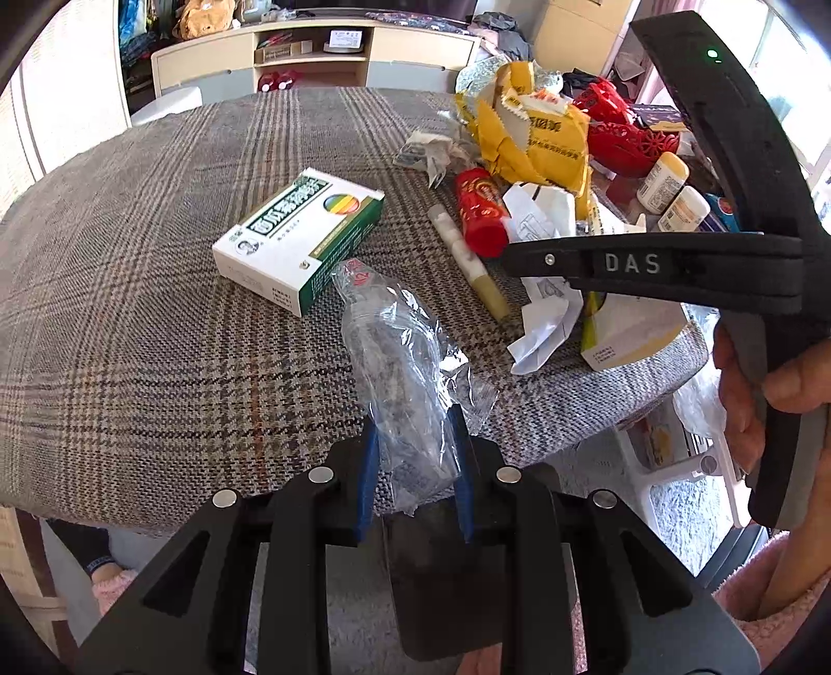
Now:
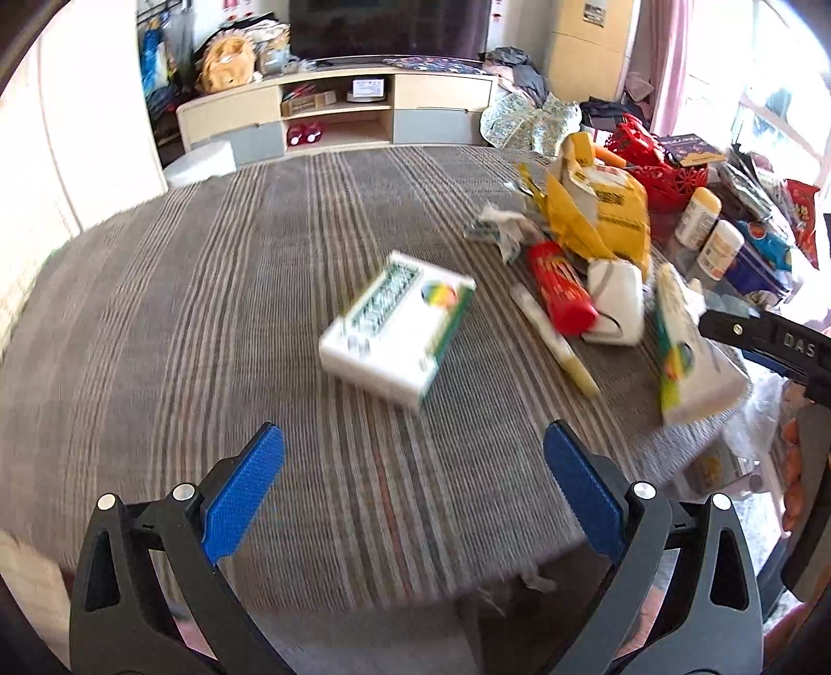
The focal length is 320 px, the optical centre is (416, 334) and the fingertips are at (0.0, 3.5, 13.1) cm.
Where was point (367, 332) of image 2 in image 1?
[259, 237]
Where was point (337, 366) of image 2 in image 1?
[228, 268]
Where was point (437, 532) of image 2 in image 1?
[301, 441]
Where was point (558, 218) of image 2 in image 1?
[488, 144]
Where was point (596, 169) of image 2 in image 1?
[534, 96]
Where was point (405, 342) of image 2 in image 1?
[294, 246]
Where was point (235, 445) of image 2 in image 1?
[132, 346]
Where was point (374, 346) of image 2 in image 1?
[262, 248]
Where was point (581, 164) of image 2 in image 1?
[518, 92]
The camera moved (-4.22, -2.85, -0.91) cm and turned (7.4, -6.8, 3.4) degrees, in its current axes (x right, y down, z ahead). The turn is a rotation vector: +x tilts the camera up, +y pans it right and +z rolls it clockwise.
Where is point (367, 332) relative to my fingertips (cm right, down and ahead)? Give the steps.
In image 1: (259, 237)
Lens distortion: too large to triangulate
Estimated depth ≈ 18.1 cm
Right of the camera = (x - centre x) · depth / focal length = (367 - 416) · 18.1 / 320 = -2.8 cm
Down from the camera = (y - centre y) · depth / focal length = (332 - 334) · 18.1 / 320 = -0.1 cm
Offset = (right, down, depth) - fingertips = (-2.8, -0.1, 18.1) - (0.0, 3.5, 13.1) = (-2.8, -3.6, 5.0) cm
If I closed now, would that point be between the fingertips? no
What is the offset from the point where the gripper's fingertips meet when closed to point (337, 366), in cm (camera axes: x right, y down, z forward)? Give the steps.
In image 1: (228, 268)
Lens distortion: too large to triangulate
Estimated depth ≈ 17.8 cm
Right of the camera = (x - centre x) · depth / focal length = (337 - 416) · 17.8 / 320 = -4.4 cm
Down from the camera = (y - centre y) · depth / focal length = (366 - 334) · 17.8 / 320 = 1.8 cm
Offset = (right, down, depth) - fingertips = (-4.4, 1.8, 17.8) - (0.0, 3.5, 13.1) = (-4.4, -1.7, 4.7) cm
If I closed now, would that point be between the fingertips? no
